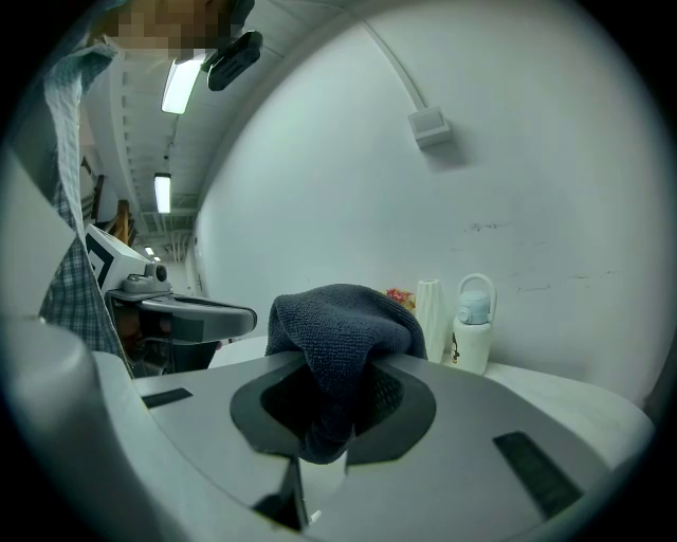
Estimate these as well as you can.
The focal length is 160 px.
### Camera-to-cloth at column 341, row 322 range?
7.8cm.

### How far into the scene is pixel column 246, row 304, counting from the camera?
110.9cm.

### How much distance separates the camera from pixel column 238, row 255?
108.9cm.

### what depth is pixel column 221, row 221 at
131.1cm.

### I'd like the distance from the camera to pixel column 235, row 258.
114.1cm.

### Which sits further from the lens, pixel column 231, row 275 or pixel column 310, row 194?
Pixel column 231, row 275.

### So how far is pixel column 221, row 221 from the cloth at column 341, row 322?
174.3cm.

